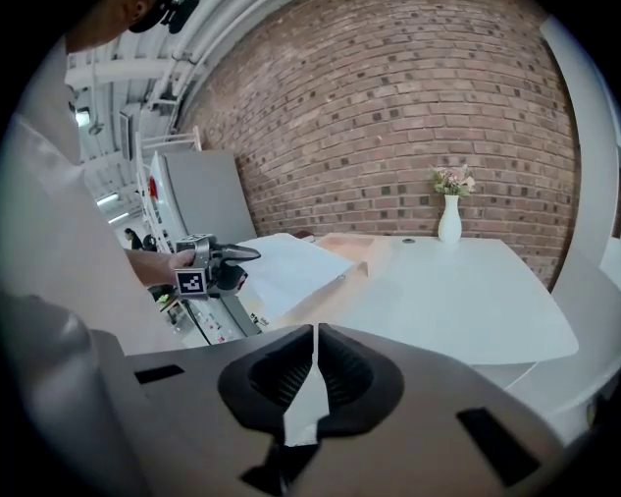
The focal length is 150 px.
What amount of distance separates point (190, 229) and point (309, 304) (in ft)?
3.007

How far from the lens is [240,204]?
1.138 m

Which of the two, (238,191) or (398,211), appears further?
(238,191)

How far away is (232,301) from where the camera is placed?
1.090 metres

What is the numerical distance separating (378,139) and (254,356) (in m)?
0.881

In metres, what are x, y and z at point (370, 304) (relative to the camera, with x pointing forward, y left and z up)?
(0.372, -0.162, -0.153)

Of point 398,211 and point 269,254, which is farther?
point 398,211

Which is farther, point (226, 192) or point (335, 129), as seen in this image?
point (226, 192)

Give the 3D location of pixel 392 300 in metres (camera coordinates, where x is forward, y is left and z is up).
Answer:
(0.365, -0.227, -0.142)

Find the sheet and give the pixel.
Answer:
(293, 268)

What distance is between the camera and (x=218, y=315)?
118.5 cm

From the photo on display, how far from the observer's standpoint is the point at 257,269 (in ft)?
1.049

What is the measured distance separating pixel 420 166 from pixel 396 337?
0.735m

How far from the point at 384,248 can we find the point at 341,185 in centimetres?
44.3

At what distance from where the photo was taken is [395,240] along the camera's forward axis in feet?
2.280

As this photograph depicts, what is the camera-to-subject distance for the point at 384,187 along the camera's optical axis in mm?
691

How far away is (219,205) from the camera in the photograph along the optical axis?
97.9 centimetres

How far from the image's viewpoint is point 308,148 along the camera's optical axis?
2.627ft
